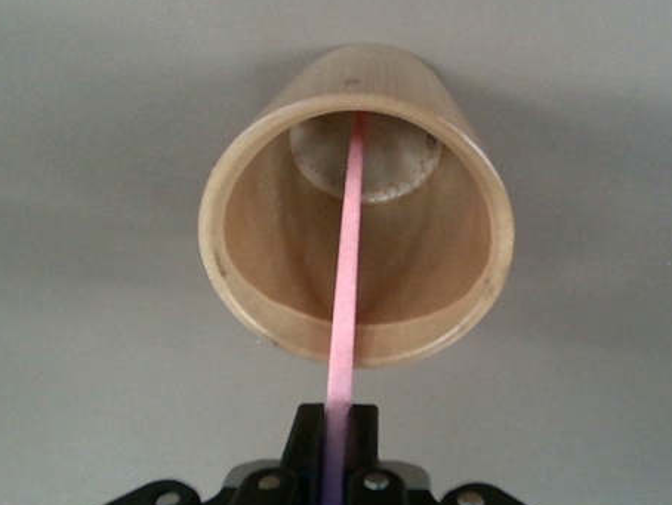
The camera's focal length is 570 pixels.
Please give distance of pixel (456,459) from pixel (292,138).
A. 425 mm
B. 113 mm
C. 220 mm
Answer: C. 220 mm
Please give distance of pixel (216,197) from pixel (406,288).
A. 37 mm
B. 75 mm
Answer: B. 75 mm
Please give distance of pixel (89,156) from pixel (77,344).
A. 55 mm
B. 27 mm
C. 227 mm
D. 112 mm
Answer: D. 112 mm
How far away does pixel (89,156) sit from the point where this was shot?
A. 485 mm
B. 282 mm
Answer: B. 282 mm
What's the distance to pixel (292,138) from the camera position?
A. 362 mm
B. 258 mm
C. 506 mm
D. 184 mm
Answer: B. 258 mm
